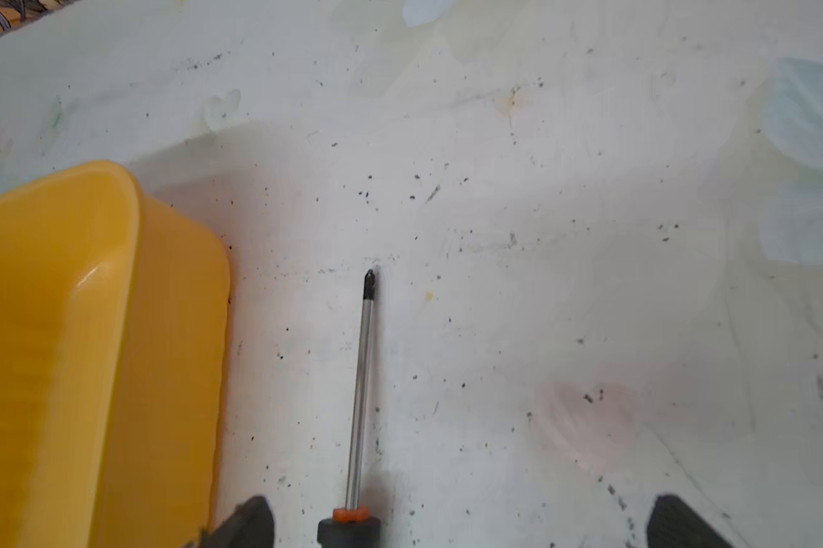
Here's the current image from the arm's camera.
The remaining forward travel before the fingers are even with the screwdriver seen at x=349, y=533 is 4.7 centimeters.
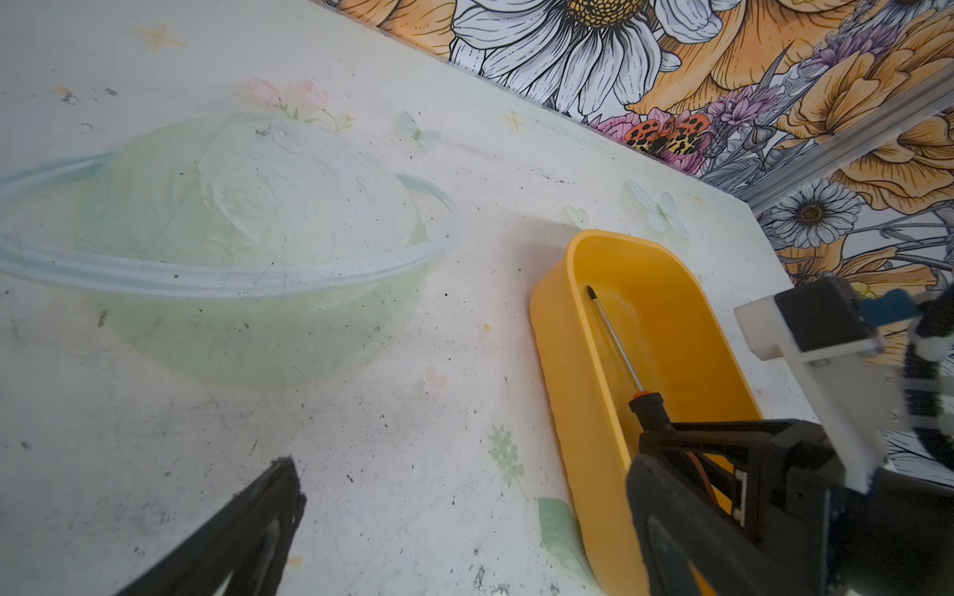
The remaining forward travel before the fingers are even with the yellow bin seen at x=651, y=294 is 22.3 centimeters.
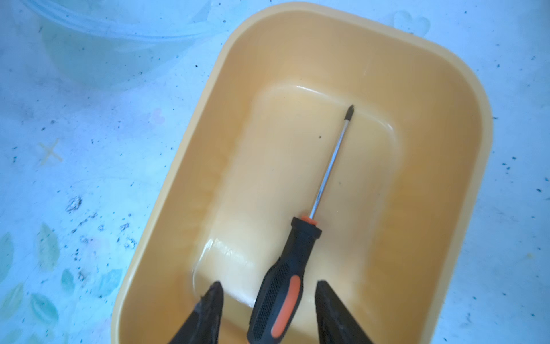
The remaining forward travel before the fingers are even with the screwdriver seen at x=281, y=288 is 3.0 centimeters.
